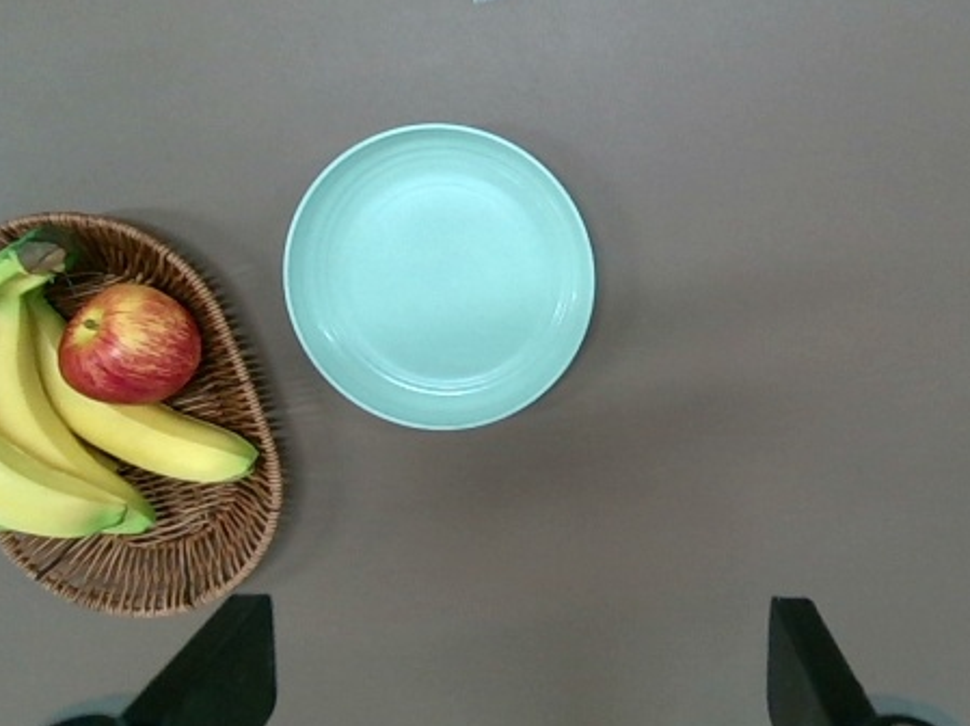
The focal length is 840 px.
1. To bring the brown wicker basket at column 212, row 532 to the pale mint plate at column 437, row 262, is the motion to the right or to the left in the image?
right
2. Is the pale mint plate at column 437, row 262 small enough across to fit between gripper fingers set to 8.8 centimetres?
no
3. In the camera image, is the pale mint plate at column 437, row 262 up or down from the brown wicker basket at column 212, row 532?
up
